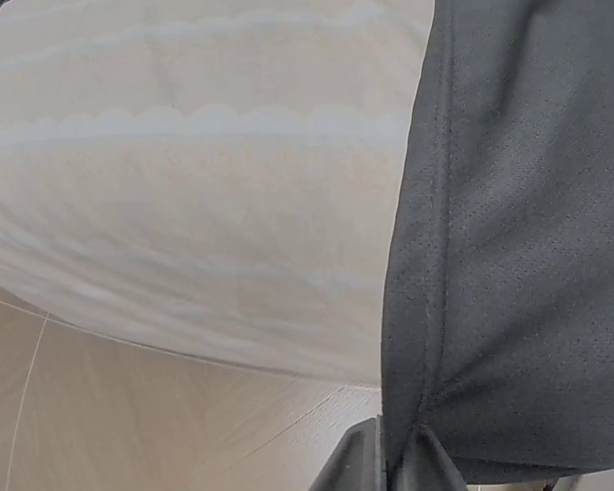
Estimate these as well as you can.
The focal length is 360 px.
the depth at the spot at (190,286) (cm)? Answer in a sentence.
The estimated depth of the spot at (190,286) from the camera is 21.4cm.
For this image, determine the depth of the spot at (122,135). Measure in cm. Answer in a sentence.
By my estimate, the spot at (122,135) is 17.0cm from the camera.
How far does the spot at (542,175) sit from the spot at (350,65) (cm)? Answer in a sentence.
The direct distance between the spot at (350,65) and the spot at (542,175) works out to 9.8cm.
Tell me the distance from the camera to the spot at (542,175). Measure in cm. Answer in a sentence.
The spot at (542,175) sits 11.6cm from the camera.
